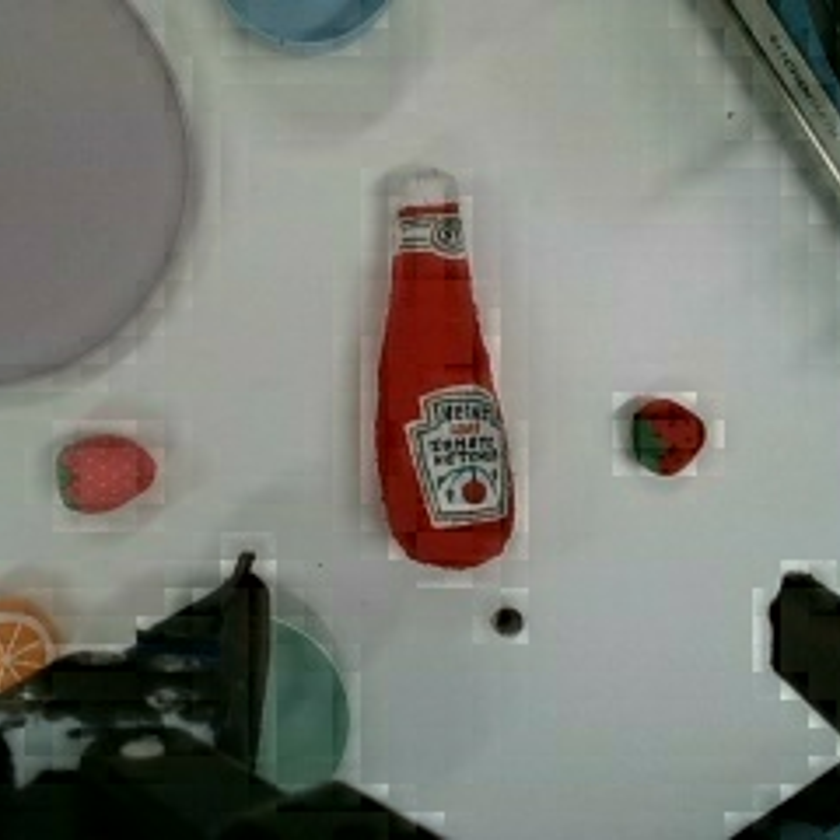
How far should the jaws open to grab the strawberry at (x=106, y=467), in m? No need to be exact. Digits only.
0.05
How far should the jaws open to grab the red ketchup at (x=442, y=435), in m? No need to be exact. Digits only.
0.05
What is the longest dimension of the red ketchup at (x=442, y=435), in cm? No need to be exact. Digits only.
20
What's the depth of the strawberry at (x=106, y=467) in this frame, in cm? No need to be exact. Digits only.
58
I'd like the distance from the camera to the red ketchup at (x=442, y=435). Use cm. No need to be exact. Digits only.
54
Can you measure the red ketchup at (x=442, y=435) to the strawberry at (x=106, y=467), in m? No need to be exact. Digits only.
0.18
